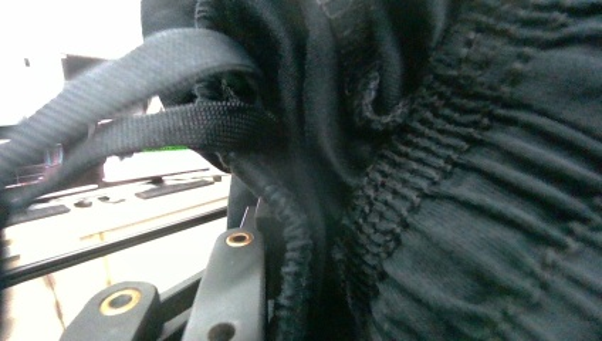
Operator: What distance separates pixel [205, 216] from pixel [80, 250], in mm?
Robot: 438 millimetres
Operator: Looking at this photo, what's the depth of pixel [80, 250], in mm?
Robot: 936 millimetres
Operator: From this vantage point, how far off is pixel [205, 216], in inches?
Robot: 49.9 inches
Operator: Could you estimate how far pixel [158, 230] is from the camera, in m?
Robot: 1.121 metres
